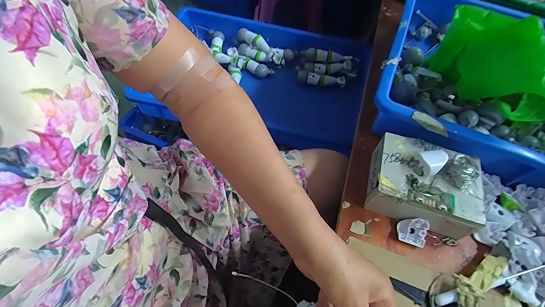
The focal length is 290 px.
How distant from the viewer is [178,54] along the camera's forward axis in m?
0.277

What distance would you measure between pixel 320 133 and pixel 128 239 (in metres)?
0.577

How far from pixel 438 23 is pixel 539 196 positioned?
0.394 m

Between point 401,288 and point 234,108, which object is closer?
point 234,108

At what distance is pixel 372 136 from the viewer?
1.454 ft

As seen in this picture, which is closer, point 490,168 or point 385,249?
point 385,249

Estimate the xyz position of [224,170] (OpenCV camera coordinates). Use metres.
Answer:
(-0.050, 0.017, 0.300)

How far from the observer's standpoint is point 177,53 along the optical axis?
27.6 cm

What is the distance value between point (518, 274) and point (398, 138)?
0.641ft

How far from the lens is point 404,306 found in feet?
1.009

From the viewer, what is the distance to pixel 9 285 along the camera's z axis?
0.430 ft

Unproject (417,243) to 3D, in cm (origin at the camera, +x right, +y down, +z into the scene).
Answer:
(17.2, 10.8, 34.3)

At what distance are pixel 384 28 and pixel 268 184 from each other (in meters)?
0.486

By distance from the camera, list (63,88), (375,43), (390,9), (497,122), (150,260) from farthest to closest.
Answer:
(390,9) → (375,43) → (497,122) → (150,260) → (63,88)

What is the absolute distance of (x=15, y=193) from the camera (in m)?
0.142

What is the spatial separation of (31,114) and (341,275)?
0.241 metres

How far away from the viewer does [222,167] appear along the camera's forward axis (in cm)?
30.1

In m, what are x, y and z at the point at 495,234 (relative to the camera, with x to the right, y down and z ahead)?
(0.275, 0.100, 0.355)

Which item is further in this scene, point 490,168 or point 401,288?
point 490,168

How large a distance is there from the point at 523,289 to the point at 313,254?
25.7 centimetres

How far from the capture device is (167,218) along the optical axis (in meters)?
0.338

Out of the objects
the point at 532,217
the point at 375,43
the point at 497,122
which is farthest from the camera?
the point at 375,43

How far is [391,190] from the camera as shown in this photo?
1.088ft
